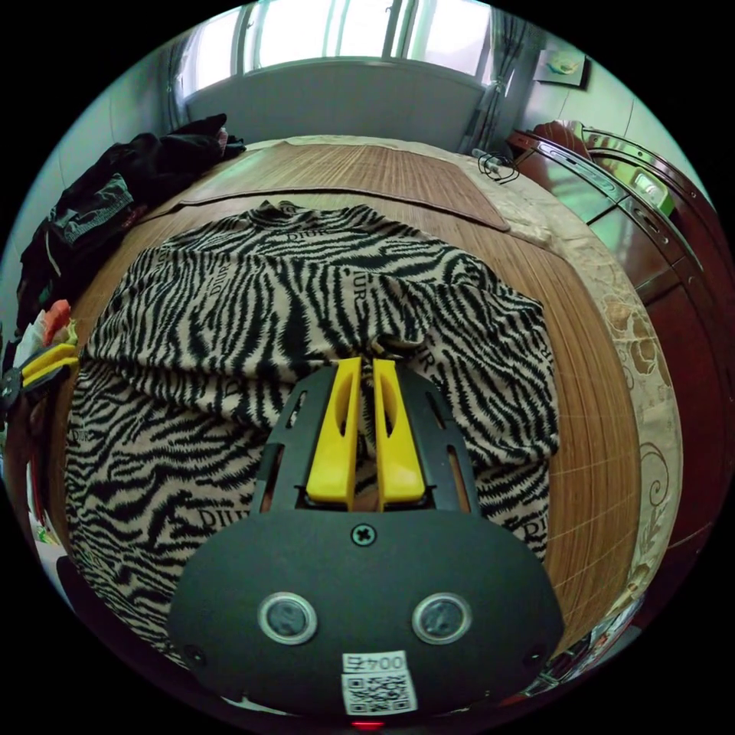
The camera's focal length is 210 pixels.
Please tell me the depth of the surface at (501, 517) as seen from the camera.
12 cm.
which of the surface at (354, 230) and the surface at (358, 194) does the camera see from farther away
The surface at (358, 194).
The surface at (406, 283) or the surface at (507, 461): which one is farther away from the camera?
The surface at (406, 283).
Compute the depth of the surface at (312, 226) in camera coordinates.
23 cm.
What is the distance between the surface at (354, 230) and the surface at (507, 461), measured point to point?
30 cm.
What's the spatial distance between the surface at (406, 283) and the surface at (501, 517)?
22 cm.
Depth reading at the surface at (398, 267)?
21 cm.
